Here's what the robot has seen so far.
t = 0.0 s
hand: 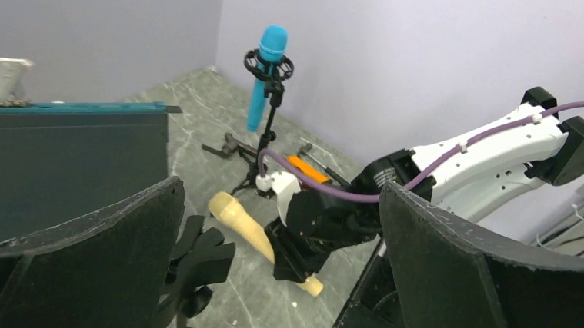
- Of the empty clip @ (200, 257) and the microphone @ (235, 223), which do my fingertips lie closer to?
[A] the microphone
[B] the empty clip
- B
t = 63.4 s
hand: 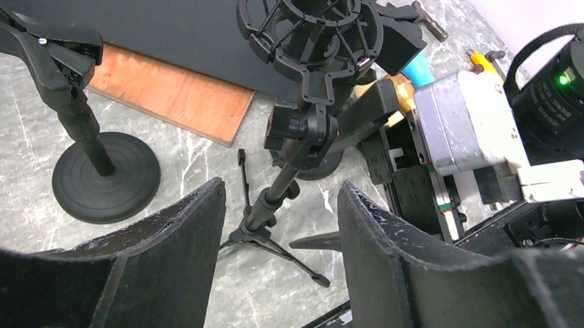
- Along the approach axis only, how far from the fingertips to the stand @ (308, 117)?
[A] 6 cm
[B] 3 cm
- B
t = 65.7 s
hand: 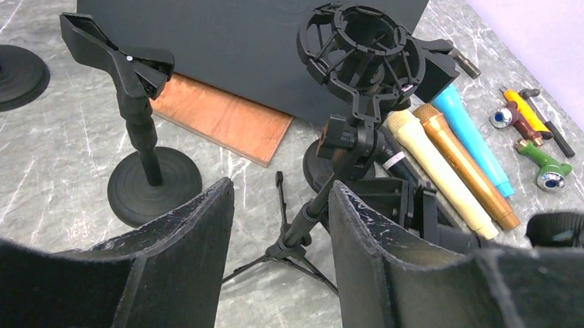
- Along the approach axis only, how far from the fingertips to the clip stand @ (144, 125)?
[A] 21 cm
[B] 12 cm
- B
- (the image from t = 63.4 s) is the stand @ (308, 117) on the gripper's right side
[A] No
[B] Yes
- B
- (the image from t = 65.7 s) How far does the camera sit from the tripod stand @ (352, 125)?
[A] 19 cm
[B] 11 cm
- A
